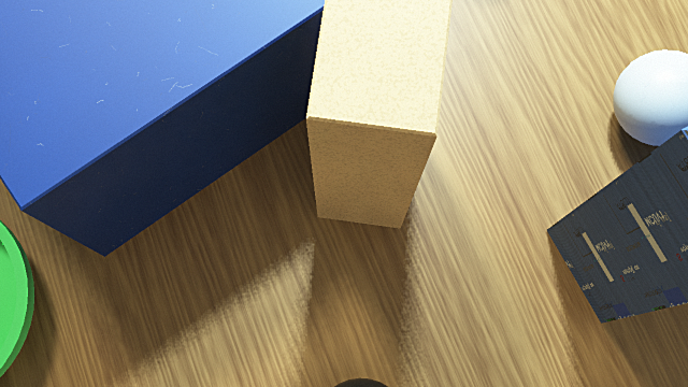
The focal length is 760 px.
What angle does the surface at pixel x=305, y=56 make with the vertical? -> 0 deg
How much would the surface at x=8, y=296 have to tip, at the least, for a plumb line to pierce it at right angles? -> 0 deg
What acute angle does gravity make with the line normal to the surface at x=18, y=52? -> 0 deg
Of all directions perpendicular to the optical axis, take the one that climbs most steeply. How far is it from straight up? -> 76 deg
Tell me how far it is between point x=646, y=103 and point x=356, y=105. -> 16.6 centimeters
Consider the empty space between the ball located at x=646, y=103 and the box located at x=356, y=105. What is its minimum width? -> 8.9 centimeters
